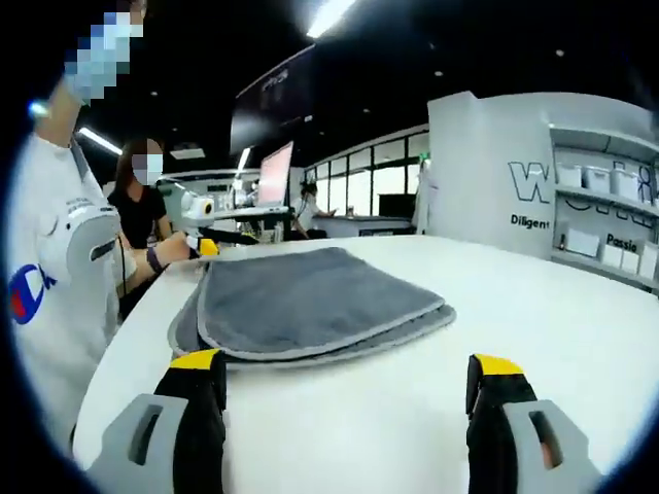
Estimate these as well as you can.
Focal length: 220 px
Find the depth of point [492, 110].
1.71m
What distance separates point [402, 164] from the camera?
3.80m
Say the depth of point [351, 235].
2.45m
What depth would a depth sensor at the camera report for point [402, 324]?
0.23m
